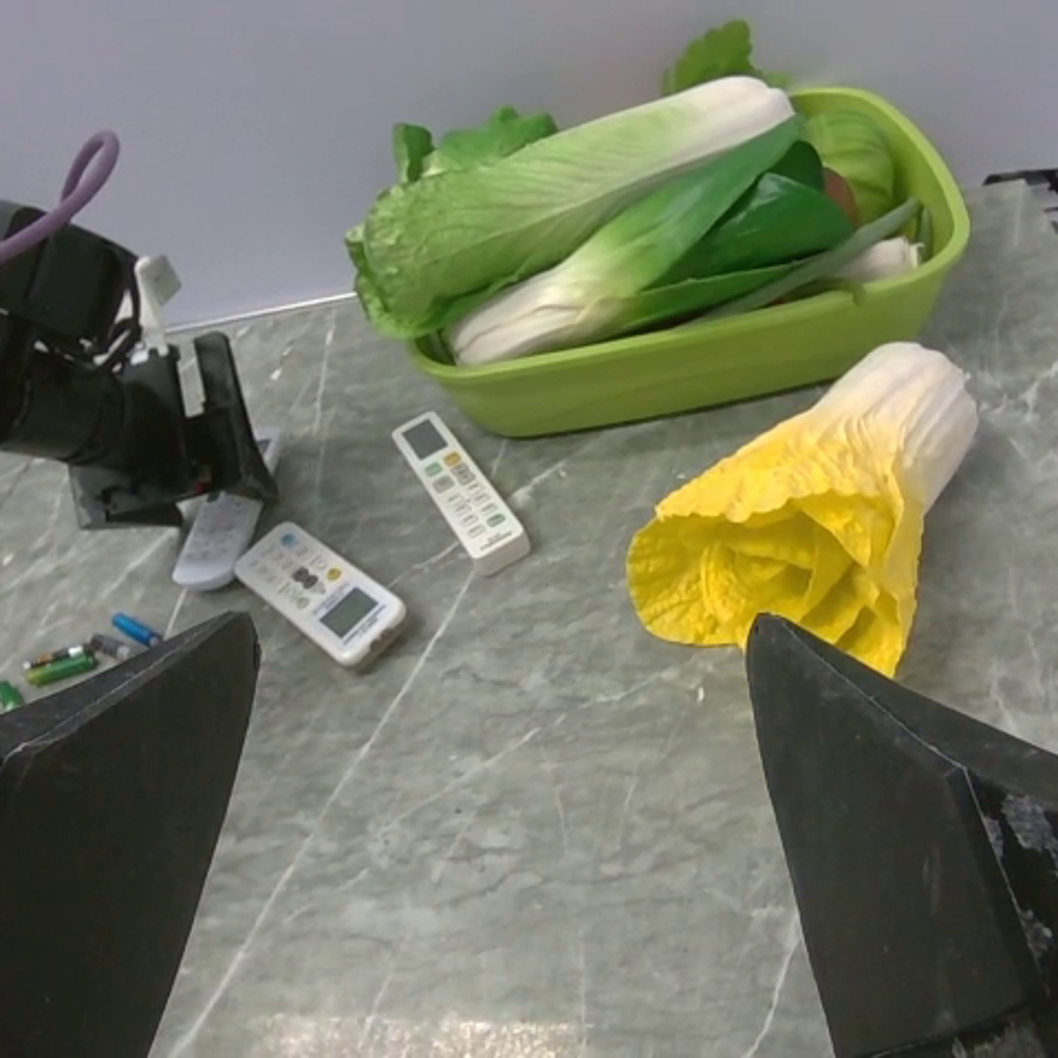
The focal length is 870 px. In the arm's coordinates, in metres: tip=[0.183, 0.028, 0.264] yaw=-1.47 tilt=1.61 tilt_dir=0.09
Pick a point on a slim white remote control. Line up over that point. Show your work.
Slim white remote control: pixel (479, 516)
Where the gripper would land: (703, 1007)
Error right in the picture ≈ -0.098 m
Error up in the picture ≈ 0.269 m
Picture right, in the arm's axes = (cos(yaw), sin(yaw)) = (cos(-1.47), sin(-1.47)) = (0.101, -0.995)
Picture up, in the arm's axes = (-sin(yaw), cos(yaw)) = (0.995, 0.101)
Move = error right × picture right + error up × picture up = -0.098 × (0.101, -0.995) + 0.269 × (0.995, 0.101) = (0.258, 0.125) m
Target = tip + move = (0.183, 0.028) + (0.258, 0.125) = (0.441, 0.153) m
Length of the move = √(0.258² + 0.125²) = 0.287 m
Lined up already (within 0.02 m)? 0.287 ≥ 0.02, so no
